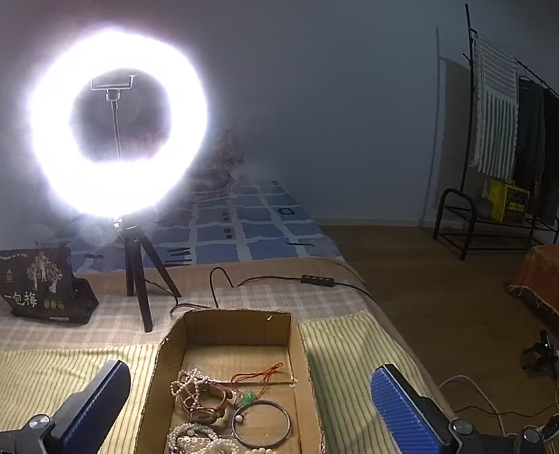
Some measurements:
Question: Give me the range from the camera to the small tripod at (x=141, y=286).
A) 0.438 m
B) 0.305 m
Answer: A

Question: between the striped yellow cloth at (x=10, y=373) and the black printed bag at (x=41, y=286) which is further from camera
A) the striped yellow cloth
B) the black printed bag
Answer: B

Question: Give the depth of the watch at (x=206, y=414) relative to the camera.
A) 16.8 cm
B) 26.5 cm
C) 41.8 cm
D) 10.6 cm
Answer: B

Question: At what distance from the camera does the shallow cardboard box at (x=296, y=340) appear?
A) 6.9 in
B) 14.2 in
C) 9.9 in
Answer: B

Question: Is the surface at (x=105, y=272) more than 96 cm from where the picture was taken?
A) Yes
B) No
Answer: B

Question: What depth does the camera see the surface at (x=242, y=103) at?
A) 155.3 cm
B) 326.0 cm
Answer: A

